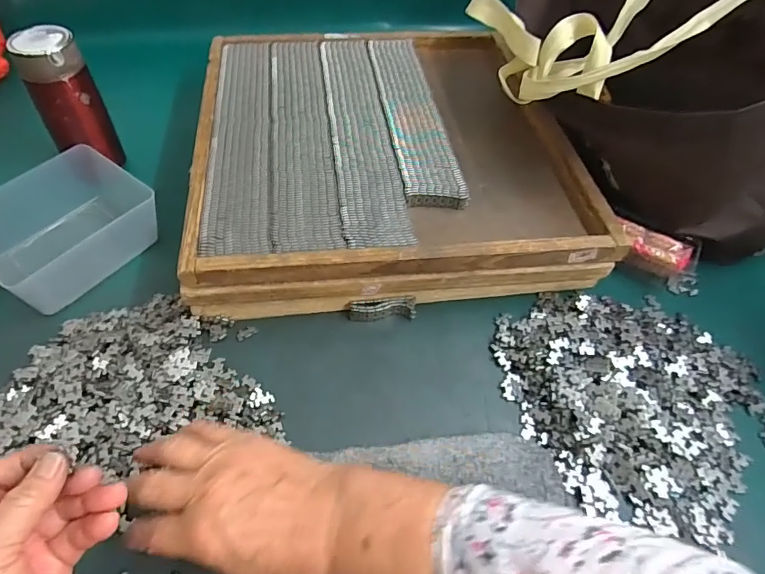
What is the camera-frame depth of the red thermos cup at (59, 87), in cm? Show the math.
Opposite edges: (54, 24), (119, 166)
Actual span across the line of sight ~ 17.0 cm
Span in the image = sqrt((119 - 54)**2 + (166 - 24)**2) = 156 px
Focal length ~ 480 px
Depth = focal length * actual span / span in the image = 480 * 17.0 / 156 = 52.3 cm
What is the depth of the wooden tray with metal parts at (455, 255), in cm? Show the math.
Opposite edges: (178, 258), (627, 246)
Actual span across the line of sight ~ 52.4 cm
Span in the image = sqrt((627 - 178)**2 + (258 - 246)**2) = 449 px
Depth = focal length * actual span / span in the image = 480 * 52.4 / 449 = 56.0 cm
